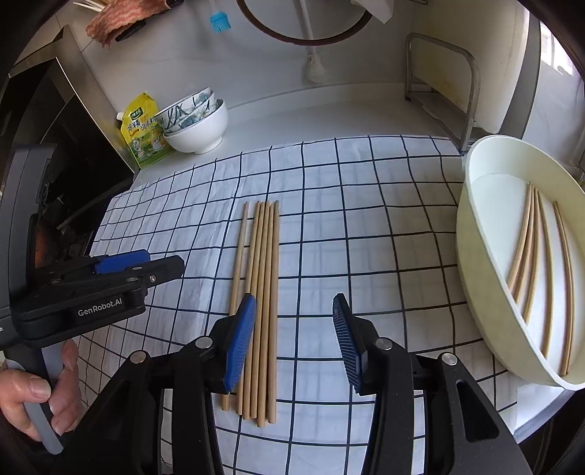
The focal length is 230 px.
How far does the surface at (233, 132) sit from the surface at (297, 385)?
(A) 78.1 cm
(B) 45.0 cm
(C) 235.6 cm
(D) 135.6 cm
B
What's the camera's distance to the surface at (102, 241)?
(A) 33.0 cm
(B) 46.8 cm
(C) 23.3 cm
A
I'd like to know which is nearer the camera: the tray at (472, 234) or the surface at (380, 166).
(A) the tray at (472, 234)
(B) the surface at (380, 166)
A
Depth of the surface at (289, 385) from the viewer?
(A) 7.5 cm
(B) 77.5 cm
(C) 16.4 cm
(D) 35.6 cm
C
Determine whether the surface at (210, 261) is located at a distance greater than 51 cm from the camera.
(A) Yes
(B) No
B
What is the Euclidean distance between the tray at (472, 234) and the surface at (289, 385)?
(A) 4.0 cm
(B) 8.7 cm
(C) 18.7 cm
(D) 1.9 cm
C
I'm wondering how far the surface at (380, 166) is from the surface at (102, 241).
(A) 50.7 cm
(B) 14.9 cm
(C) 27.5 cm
A
